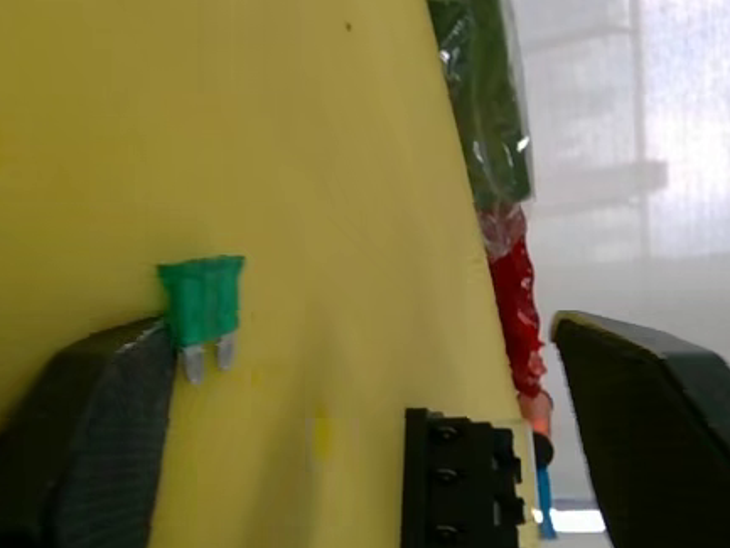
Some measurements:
pixel x=258, y=439 camera distance (inches):
5
pixel x=503, y=37 depth (inches):
16
pixel x=336, y=408 distance from lens (inches):
6
